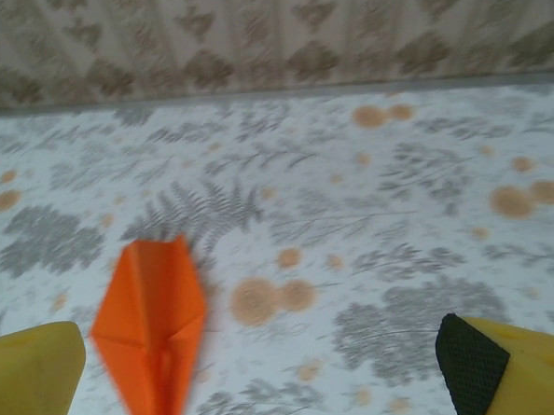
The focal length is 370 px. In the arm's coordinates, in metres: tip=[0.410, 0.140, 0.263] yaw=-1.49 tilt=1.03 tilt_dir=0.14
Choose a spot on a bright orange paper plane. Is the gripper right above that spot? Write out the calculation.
Bright orange paper plane: at (148, 325)
Going straight down, the gripper lands at: (295, 405)
Gap right in the picture ≈ -0.118 m
Gap up in the picture ≈ 0.059 m
Picture right, in the arm's axes = (cos(yaw), sin(yaw)) = (cos(-1.49), sin(-1.49)) = (0.081, -0.997)
Picture up, in the arm's axes = (-sin(yaw), cos(yaw)) = (0.997, 0.081)
Move = gap right × picture right + gap up × picture up = -0.118 × (0.081, -0.997) + 0.059 × (0.997, 0.081) = (0.049, 0.122) m
Target = tip + move = (0.410, 0.140) + (0.049, 0.122) = (0.459, 0.262) m
Distance to move = √(0.049² + 0.122²) = 0.131 m
Lined up (within 0.02 m)? 0.131 ≥ 0.02, so no
